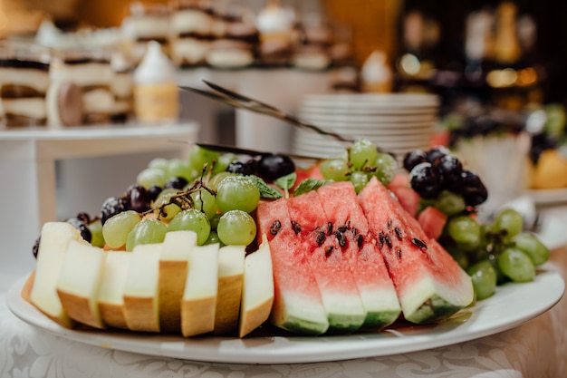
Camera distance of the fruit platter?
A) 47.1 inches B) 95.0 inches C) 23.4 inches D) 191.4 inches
C
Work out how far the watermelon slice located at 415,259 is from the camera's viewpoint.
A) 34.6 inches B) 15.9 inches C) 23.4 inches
C
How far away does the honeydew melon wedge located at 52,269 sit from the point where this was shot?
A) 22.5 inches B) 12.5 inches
A
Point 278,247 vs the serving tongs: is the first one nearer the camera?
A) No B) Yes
B
